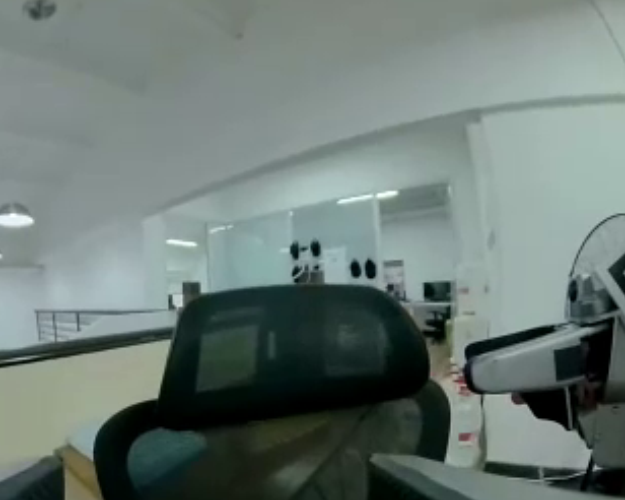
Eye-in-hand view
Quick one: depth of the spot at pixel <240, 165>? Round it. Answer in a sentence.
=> From the viewpoint of this photo, the spot at pixel <240, 165> is 259 centimeters away.
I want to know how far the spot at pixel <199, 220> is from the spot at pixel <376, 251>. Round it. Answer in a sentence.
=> The 3D distance between the spot at pixel <199, 220> and the spot at pixel <376, 251> comes to 279 centimeters.
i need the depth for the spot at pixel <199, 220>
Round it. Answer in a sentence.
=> Seen from the camera, the spot at pixel <199, 220> lies at a depth of 485 centimeters.
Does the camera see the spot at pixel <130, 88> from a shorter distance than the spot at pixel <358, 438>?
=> no
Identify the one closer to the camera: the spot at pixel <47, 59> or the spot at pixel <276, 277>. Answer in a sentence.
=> Depth-wise, of the spot at pixel <47, 59> and the spot at pixel <276, 277>, the nearer is the spot at pixel <47, 59>.
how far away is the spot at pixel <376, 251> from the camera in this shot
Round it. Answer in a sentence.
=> Seen from the camera, the spot at pixel <376, 251> lies at a depth of 405 centimeters.
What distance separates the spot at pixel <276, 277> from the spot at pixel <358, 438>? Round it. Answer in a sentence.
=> Going straight from the spot at pixel <276, 277> to the spot at pixel <358, 438> covers 431 centimeters.
